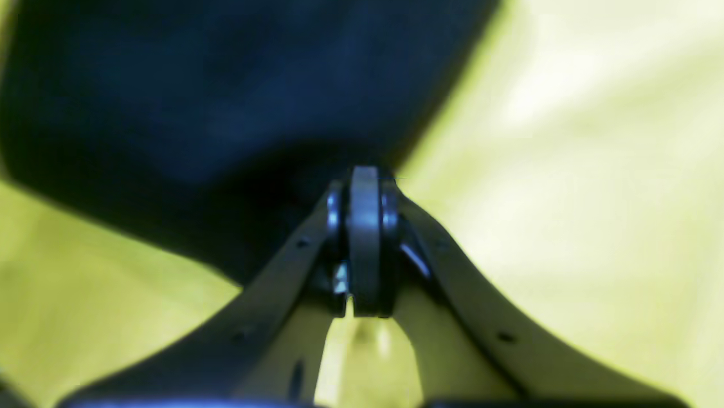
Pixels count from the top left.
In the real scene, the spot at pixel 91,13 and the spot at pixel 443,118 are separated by 24.6 centimetres, point to point.
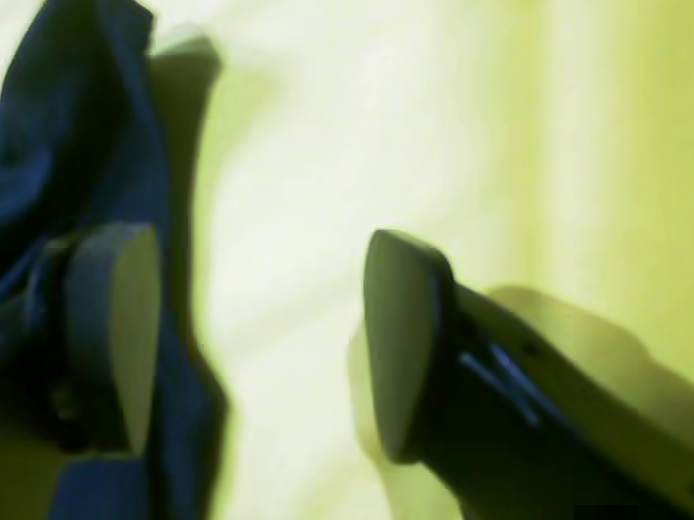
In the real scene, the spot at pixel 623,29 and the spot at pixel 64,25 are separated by 19.7 centimetres, point to point.
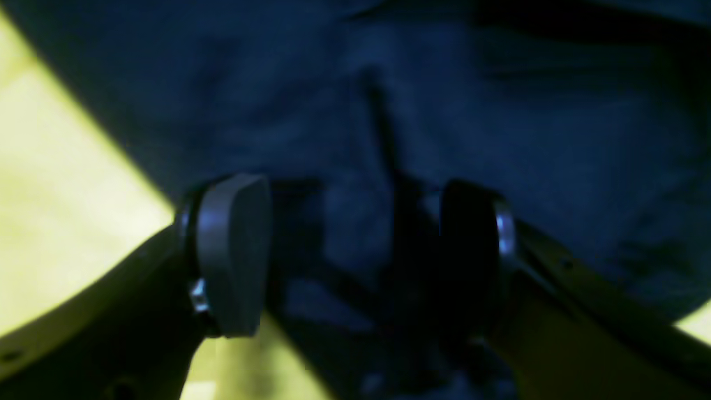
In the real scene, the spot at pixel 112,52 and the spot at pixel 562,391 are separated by 16.4 centimetres, point to point.
